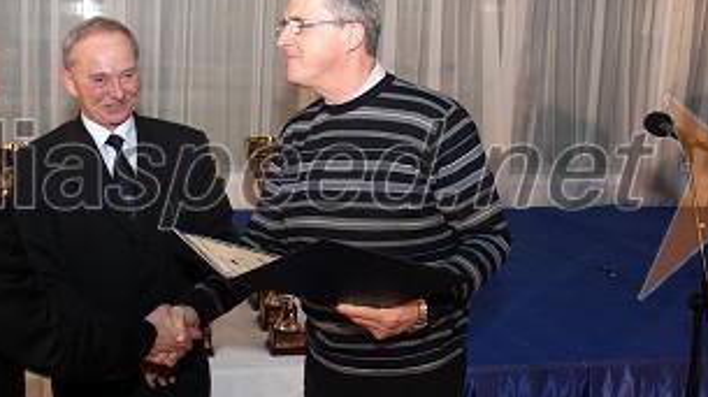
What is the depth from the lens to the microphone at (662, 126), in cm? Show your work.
Edges: (643, 125), (675, 125)
True size across the view ≈ 9.6 cm
Apparent size = 675 - 643 = 32 px
Focal length ≈ 880 px
Distance = focal length · true size / apparent size = 880 · 9.6 / 32 = 264.0 cm
